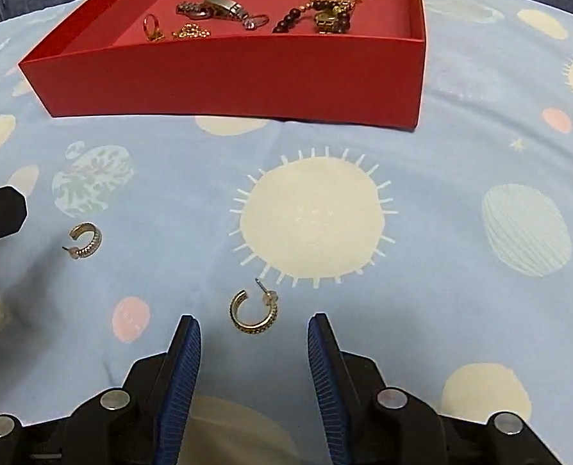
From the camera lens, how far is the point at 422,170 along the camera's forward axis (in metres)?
0.172

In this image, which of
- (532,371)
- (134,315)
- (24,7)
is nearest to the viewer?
(532,371)

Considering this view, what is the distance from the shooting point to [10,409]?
0.126m

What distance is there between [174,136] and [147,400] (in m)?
0.158

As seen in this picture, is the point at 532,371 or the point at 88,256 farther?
the point at 88,256

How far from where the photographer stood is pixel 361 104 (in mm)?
178

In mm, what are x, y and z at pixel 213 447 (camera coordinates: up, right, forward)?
(-73, -23, 117)

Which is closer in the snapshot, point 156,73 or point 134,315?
point 134,315

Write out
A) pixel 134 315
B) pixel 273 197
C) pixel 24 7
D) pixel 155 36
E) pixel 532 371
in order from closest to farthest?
pixel 532 371, pixel 134 315, pixel 273 197, pixel 155 36, pixel 24 7

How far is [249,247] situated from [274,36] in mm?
92

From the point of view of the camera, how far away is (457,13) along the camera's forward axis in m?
0.251

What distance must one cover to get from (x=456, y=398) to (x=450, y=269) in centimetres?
5.0

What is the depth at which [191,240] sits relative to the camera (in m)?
0.165

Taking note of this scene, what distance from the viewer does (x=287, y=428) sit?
119 mm

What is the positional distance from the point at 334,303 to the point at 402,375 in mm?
37

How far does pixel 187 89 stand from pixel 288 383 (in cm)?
15.3

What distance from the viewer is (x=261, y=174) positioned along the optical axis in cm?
18.2

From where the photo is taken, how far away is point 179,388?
91 mm

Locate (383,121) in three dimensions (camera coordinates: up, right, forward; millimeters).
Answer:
(54, 48, 184)

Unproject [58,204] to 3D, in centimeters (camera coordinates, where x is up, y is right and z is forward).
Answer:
(1.5, -12.3, 18.7)

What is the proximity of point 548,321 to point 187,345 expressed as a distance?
132 millimetres

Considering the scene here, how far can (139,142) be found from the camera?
0.673 ft
